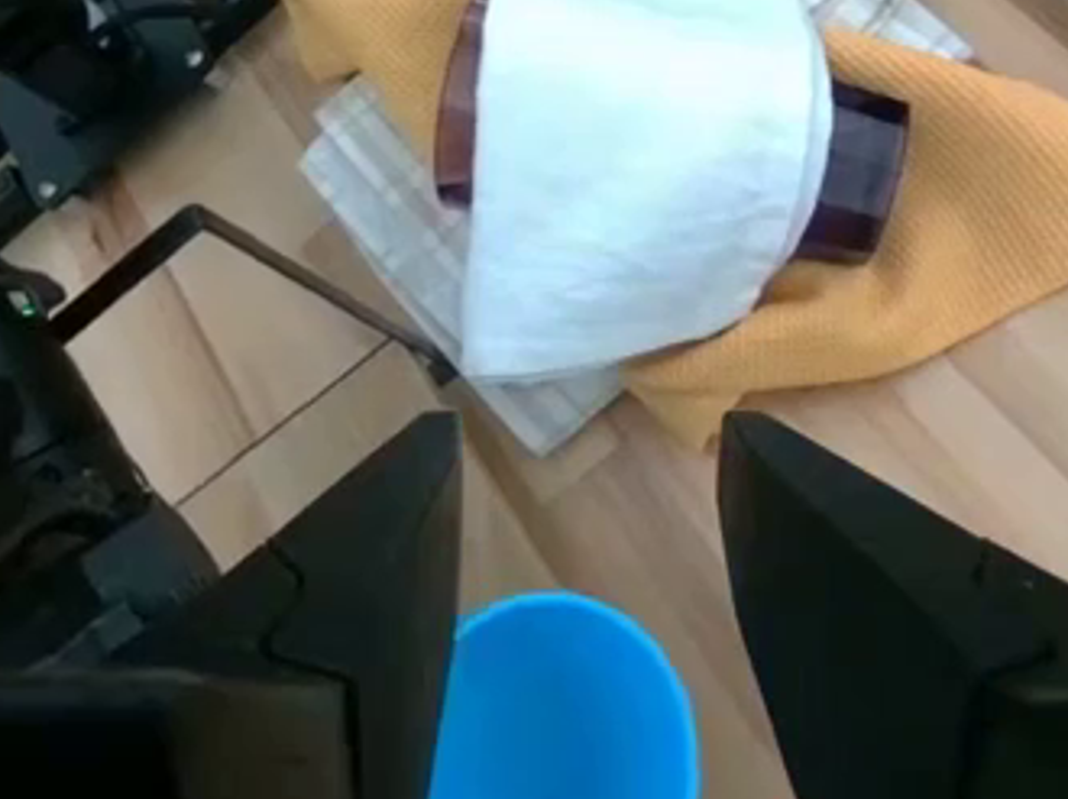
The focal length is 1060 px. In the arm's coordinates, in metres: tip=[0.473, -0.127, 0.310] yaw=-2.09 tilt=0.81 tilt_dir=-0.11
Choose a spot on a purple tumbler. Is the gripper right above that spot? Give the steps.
Purple tumbler: pixel (868, 166)
Spot straight below the gripper: (871, 608)
Gap right in the picture ≈ 0.022 m
Gap up in the picture ≈ 0.139 m
Picture right, in the arm's axes = (cos(yaw), sin(yaw)) = (cos(-2.09), sin(-2.09)) = (-0.496, -0.868)
Picture up, in the arm's axes = (-sin(yaw), cos(yaw)) = (0.868, -0.496)
Move = gap right × picture right + gap up × picture up = 0.022 × (-0.496, -0.868) + 0.139 × (0.868, -0.496) = (0.110, -0.088) m
Goal = tip + move = (0.473, -0.127) + (0.110, -0.088) = (0.583, -0.215) m
Length of the move = √(0.110² + (-0.088)²) = 0.141 m
Lined up (within 0.02 m)? 0.141 ≥ 0.02, so no
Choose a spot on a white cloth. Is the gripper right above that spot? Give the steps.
White cloth: pixel (645, 121)
Spot straight below the gripper: (871, 608)
Gap right in the picture ≈ -0.045 m
Gap up in the picture ≈ 0.152 m
Picture right, in the arm's axes = (cos(yaw), sin(yaw)) = (cos(-2.09), sin(-2.09)) = (-0.496, -0.868)
Picture up, in the arm's axes = (-sin(yaw), cos(yaw)) = (0.868, -0.496)
Move = gap right × picture right + gap up × picture up = -0.045 × (-0.496, -0.868) + 0.152 × (0.868, -0.496) = (0.154, -0.036) m
Goal = tip + move = (0.473, -0.127) + (0.154, -0.036) = (0.627, -0.163) m
Length of the move = √(0.154² + (-0.036)²) = 0.158 m
Lined up (within 0.02 m)? 0.158 ≥ 0.02, so no
